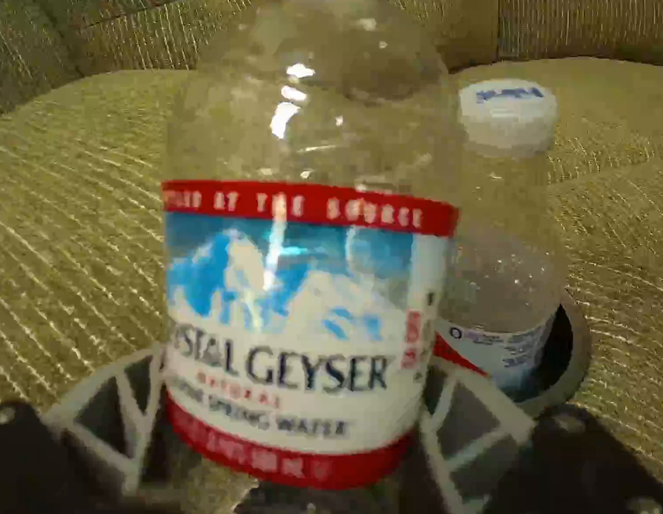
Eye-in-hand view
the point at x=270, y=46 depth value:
8.6 centimeters
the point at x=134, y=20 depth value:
41.2 centimeters
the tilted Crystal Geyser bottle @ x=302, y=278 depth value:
7.1 centimeters
